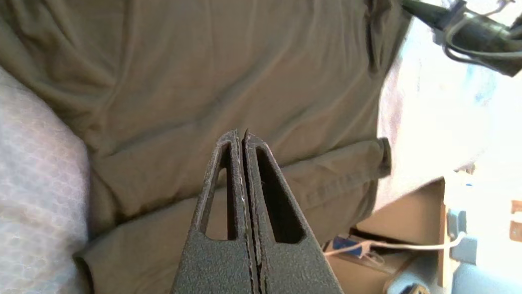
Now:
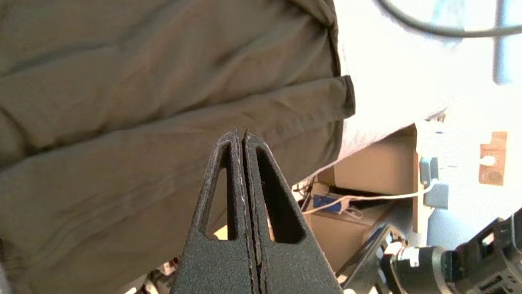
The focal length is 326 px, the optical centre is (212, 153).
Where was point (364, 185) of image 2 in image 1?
[387, 231]
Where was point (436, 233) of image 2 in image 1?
[463, 290]
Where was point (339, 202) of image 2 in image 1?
[360, 246]
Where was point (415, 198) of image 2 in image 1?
[440, 251]
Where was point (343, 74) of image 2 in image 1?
[380, 136]
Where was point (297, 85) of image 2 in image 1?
[339, 148]
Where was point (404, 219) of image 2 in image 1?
[428, 271]
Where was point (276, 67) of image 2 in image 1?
[322, 133]
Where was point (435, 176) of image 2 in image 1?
[464, 229]
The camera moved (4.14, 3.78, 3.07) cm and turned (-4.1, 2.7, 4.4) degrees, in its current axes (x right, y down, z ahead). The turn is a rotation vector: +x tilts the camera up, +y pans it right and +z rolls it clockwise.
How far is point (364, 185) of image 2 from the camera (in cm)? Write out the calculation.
Match in image 1: (387, 231)
Lens distortion: small
Without the rotation = (387, 231) rotated by (4.1, -2.7, -4.4) degrees = (370, 193)
Disparity in y = 193 - 185 = 8 px, too small to triangulate
Depth by eye ≈ 136.5 cm
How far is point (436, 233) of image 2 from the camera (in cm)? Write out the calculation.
Match in image 1: (463, 290)
Lens distortion: small
Without the rotation = (463, 290) rotated by (4.1, -2.7, -4.4) degrees = (442, 241)
Disparity in y = 241 - 233 = 8 px, too small to triangulate
Depth by eye ≈ 147.4 cm
